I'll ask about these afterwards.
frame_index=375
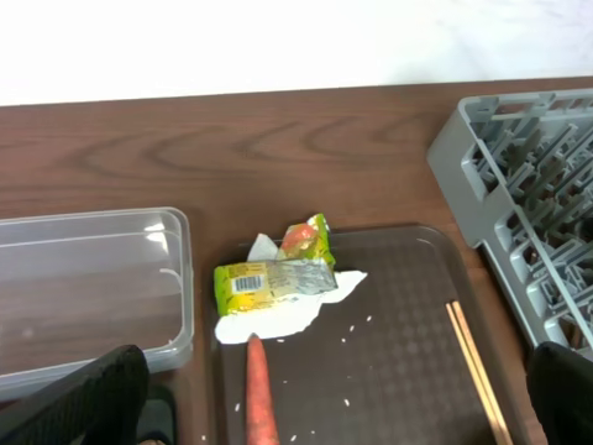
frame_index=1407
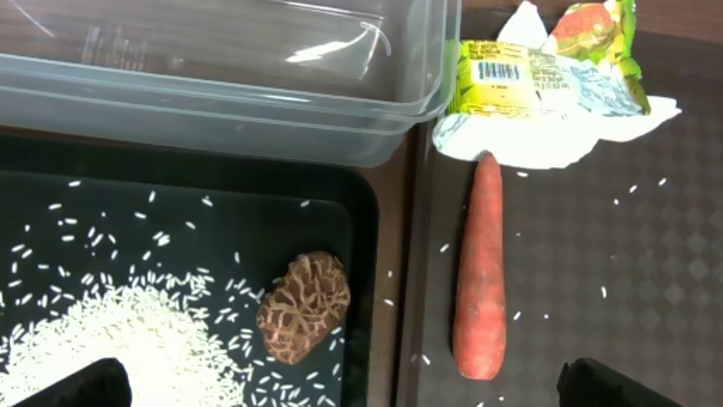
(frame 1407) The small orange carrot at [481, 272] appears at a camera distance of 260 mm.
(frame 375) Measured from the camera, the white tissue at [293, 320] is 417 mm away.
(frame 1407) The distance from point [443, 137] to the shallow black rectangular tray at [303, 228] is 106 mm.
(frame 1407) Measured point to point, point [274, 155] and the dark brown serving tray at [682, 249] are 271 mm apart.
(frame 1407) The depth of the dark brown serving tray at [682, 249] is 303 mm.
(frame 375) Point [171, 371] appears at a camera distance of 394 mm.
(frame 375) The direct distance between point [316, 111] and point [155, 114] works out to 222 mm.
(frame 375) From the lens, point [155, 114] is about 561 mm away.
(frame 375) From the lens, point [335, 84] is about 618 mm away.
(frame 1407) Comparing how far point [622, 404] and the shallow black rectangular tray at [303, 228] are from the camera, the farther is the shallow black rectangular tray at [303, 228].
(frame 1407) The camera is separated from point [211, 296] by 262 mm.
